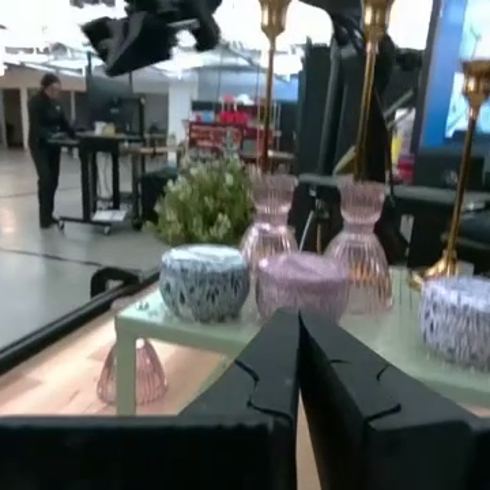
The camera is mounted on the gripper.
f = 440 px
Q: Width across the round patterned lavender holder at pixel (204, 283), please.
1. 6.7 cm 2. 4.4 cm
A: 1. 6.7 cm
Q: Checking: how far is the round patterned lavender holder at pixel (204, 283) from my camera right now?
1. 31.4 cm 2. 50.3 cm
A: 1. 31.4 cm
